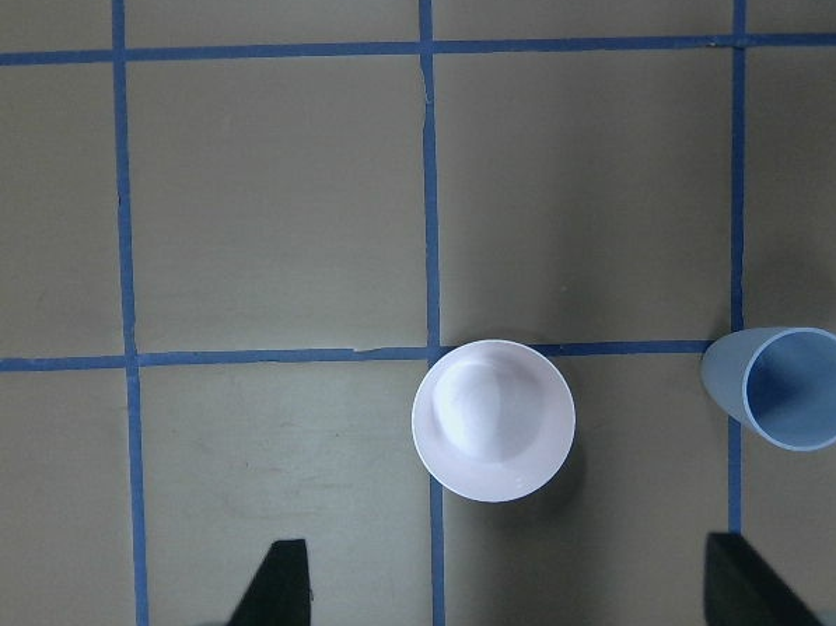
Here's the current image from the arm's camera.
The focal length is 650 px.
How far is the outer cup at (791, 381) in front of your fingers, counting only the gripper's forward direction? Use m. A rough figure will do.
0.32 metres
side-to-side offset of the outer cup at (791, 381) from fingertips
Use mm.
238 millimetres right
